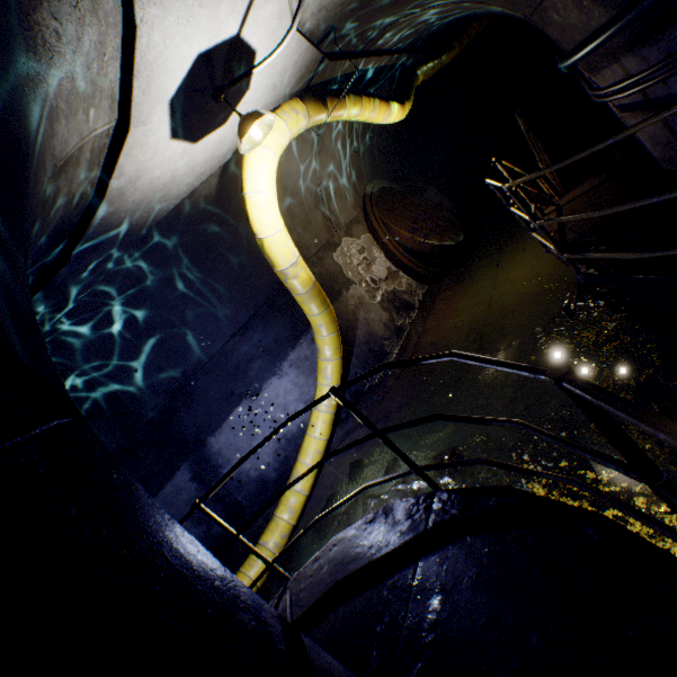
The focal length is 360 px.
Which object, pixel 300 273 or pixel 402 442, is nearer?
pixel 300 273

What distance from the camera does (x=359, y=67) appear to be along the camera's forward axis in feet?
18.7

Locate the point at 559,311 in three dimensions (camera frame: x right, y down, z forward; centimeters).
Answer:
(298, -37, 490)

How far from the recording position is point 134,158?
121 inches

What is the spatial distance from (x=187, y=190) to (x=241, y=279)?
1.88 meters

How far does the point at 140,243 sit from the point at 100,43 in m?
2.76

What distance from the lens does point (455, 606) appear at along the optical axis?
7.13ft

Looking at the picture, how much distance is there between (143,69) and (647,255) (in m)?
3.90

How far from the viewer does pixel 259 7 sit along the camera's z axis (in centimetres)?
284

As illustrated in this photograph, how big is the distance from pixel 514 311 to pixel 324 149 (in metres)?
4.70

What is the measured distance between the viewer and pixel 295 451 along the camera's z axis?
265 inches

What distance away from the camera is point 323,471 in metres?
6.50

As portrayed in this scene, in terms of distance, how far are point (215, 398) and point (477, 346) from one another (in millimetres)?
4671

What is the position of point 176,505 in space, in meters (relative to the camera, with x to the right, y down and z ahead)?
(-2.78, 2.85, 6.17)

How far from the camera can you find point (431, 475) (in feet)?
14.8

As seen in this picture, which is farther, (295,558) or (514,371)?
(295,558)

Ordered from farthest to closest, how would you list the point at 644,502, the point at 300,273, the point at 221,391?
the point at 221,391 → the point at 300,273 → the point at 644,502

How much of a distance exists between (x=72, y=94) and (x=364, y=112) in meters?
4.81

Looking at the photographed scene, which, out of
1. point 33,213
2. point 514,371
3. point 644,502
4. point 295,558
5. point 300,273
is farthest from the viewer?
point 295,558

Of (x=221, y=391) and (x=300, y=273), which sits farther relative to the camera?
(x=221, y=391)

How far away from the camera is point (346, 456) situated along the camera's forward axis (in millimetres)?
6417

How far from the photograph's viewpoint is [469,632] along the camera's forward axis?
2009 mm

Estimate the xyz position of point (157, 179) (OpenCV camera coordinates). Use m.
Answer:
(-1.83, -1.61, 3.60)
